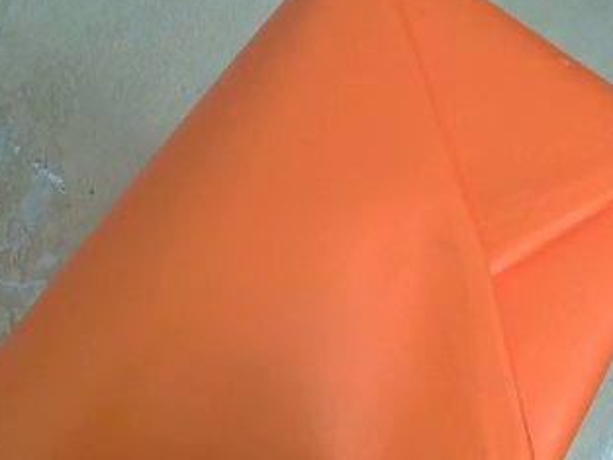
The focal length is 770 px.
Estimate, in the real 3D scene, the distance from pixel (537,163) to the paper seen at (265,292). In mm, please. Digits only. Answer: 42
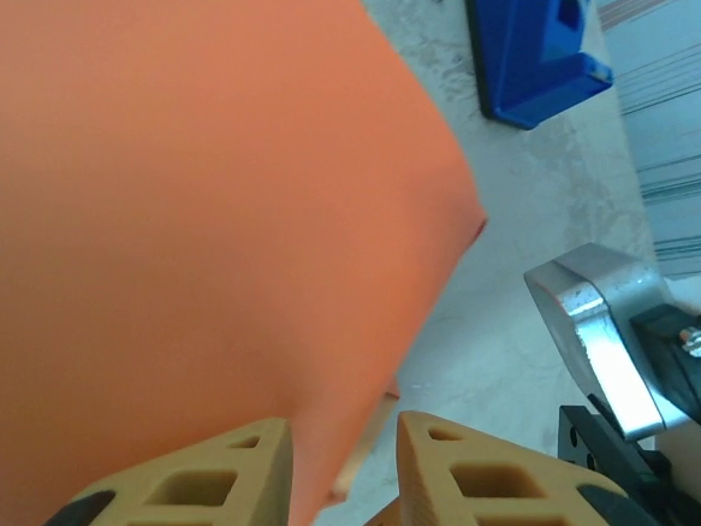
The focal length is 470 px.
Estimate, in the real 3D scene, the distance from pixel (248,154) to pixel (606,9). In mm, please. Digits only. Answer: 639
